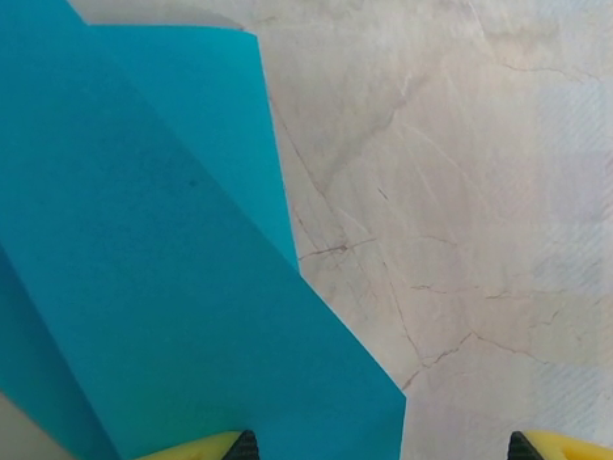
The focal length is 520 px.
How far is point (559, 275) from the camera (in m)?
0.280
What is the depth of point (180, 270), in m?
0.085
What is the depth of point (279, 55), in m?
0.119
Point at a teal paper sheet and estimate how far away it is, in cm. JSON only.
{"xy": [189, 330], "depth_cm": 8.8}
